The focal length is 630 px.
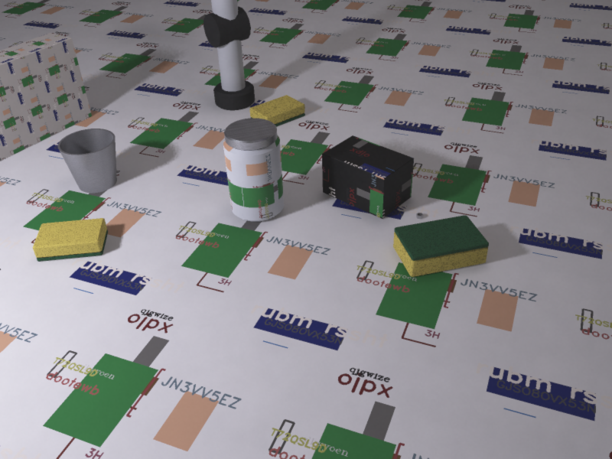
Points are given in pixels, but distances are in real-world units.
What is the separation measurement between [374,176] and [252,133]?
0.614 ft

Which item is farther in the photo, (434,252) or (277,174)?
(277,174)

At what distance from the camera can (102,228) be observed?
918 millimetres

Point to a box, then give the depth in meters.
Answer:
(367, 176), 0.930 meters

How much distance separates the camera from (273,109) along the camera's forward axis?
1214 mm

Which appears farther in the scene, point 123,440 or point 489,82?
point 489,82

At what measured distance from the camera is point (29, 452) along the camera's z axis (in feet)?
2.109

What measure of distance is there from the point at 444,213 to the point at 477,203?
0.060 meters

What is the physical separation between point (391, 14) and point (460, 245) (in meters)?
1.080

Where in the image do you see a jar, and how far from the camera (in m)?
(254, 169), 0.897 m

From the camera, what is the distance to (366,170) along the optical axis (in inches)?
36.60

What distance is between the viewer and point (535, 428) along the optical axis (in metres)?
0.646

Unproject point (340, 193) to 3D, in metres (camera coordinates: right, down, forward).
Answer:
(0.055, -0.057, 0.988)

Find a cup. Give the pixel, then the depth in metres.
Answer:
[92,165], 1.000 metres

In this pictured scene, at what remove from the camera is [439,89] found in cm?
132.4

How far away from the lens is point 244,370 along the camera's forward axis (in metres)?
0.721

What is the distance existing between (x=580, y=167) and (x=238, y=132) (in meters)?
0.577

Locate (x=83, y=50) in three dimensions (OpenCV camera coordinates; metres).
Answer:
(-0.560, -0.449, 1.581)

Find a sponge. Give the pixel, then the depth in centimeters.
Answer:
[70,239], 89.2 centimeters

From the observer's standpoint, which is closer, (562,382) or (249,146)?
(562,382)

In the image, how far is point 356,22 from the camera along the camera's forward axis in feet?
5.530
